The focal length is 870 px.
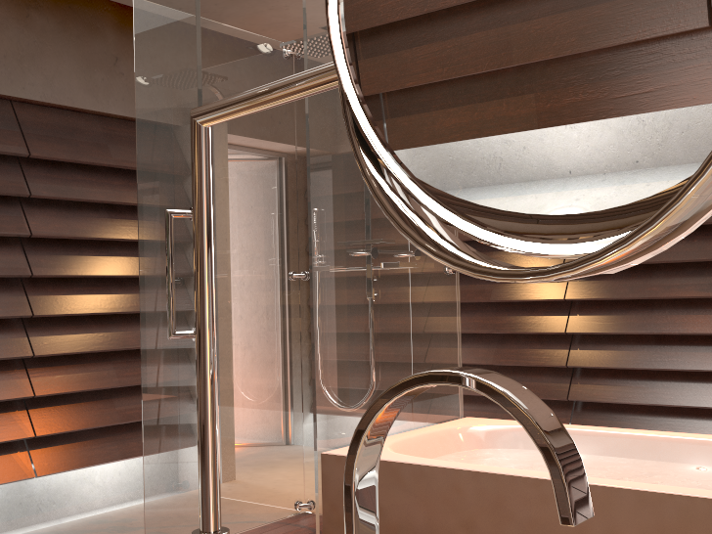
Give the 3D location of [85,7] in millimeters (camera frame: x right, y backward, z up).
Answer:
(-1387, -4544, 1333)

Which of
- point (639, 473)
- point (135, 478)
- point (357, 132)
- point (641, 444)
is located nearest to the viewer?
point (357, 132)

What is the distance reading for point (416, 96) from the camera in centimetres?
33

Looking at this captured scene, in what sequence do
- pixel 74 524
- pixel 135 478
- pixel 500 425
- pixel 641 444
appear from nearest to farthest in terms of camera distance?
pixel 641 444 → pixel 500 425 → pixel 74 524 → pixel 135 478

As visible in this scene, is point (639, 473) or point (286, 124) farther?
point (286, 124)

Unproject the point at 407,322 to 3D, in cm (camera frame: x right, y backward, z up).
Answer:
(19, -326, -21)

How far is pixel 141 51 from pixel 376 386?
1537 mm

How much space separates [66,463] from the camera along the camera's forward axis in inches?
168

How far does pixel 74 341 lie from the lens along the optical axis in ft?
14.3

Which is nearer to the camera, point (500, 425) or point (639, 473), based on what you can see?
point (639, 473)

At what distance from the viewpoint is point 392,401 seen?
1.76ft

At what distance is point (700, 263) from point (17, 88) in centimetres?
354

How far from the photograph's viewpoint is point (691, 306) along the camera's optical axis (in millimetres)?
4495

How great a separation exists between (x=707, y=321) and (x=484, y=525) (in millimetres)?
2485

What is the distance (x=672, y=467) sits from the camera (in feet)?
9.16

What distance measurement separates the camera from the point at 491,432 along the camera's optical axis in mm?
3281

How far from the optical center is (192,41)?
8.82ft

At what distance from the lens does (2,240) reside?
416 cm

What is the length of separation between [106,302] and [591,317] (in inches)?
103

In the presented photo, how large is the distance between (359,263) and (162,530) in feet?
3.87

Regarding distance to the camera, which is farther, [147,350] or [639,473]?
[147,350]

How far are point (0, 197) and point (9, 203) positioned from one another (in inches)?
1.9

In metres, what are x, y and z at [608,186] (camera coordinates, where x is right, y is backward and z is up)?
(0.09, -0.29, 0.03)
